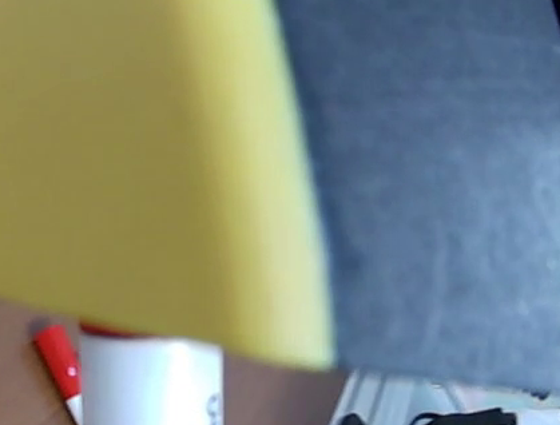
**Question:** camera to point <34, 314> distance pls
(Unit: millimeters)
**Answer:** 277 millimetres.

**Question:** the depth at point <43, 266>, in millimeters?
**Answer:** Roughly 32 millimetres.

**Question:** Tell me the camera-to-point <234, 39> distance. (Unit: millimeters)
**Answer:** The depth is 29 millimetres.

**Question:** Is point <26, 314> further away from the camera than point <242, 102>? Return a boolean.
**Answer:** true

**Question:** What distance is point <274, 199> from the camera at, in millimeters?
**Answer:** Depth: 29 millimetres.

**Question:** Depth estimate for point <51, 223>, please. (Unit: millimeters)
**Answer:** 32 millimetres or so.

